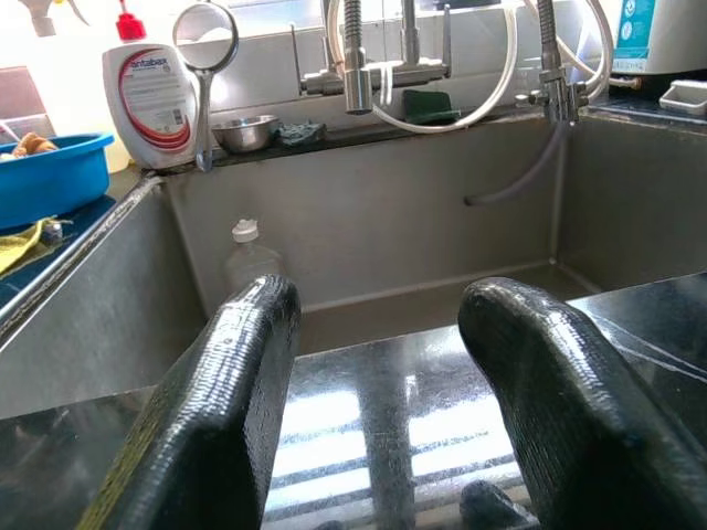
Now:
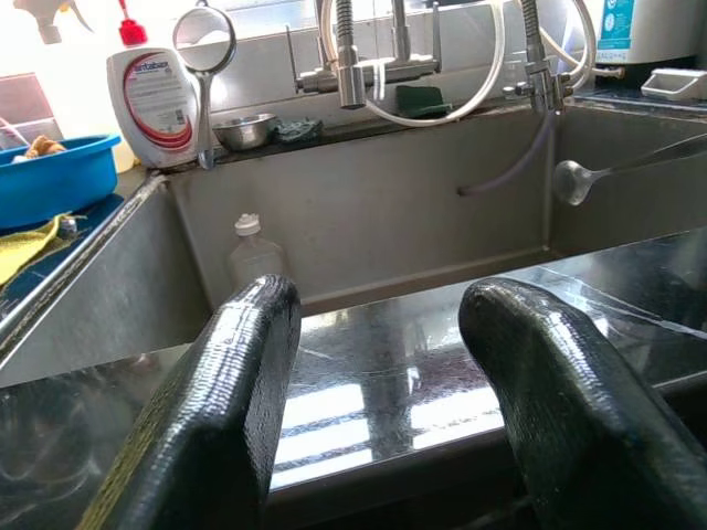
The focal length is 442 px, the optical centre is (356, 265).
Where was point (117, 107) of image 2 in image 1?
[112, 105]
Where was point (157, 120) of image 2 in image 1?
[154, 120]
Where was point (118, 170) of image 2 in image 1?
[111, 171]
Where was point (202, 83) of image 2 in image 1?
[202, 82]
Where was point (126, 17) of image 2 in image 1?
[124, 10]
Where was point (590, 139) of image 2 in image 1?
[604, 151]
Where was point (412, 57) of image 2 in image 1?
[421, 61]
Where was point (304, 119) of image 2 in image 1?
[307, 122]
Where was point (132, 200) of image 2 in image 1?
[123, 203]
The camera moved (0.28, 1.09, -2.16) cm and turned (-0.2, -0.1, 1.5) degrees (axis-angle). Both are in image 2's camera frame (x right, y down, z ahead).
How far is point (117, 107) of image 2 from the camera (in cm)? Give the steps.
In image 1: (112, 105)
Lens distortion: small
Corrected for the turn = (112, 105) rotated by (0.2, 0.1, -1.5) degrees = (109, 110)
Parallax in x = 109 - 117 = -8 px, too small to triangulate
Depth ~ 50.6 cm
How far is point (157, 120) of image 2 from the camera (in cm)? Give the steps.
In image 1: (154, 120)
Lens distortion: small
Corrected for the turn = (154, 120) rotated by (0.2, 0.1, -1.5) degrees = (151, 124)
Parallax in x = 151 - 157 = -6 px, too small to triangulate
Depth ~ 51.6 cm
